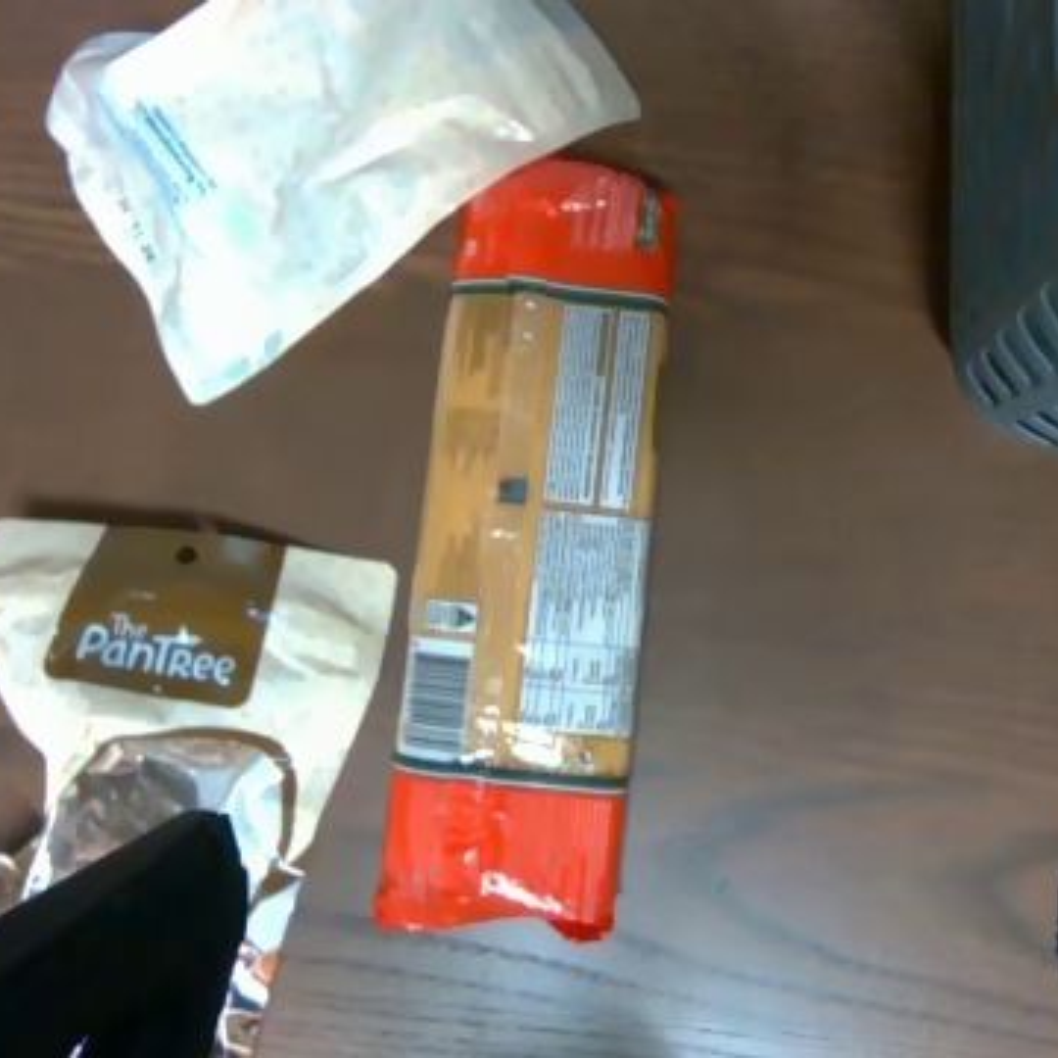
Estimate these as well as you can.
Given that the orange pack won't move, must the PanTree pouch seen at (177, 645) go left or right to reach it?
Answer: right
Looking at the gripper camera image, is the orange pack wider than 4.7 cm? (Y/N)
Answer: Y
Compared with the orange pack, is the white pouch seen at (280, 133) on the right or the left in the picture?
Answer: left
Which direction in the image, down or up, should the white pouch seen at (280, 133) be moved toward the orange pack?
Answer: down
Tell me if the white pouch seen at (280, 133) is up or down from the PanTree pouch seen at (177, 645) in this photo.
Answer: up
